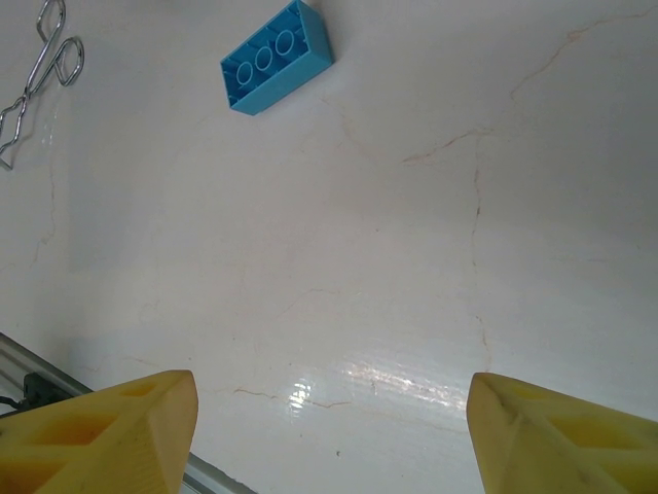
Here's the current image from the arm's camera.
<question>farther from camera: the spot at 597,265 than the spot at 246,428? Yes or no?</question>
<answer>No</answer>
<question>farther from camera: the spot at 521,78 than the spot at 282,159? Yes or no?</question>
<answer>No</answer>
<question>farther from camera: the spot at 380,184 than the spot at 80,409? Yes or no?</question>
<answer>Yes</answer>
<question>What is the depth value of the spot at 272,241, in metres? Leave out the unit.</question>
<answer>0.252</answer>
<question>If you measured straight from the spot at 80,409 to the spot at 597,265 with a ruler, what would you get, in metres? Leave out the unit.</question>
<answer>0.170</answer>
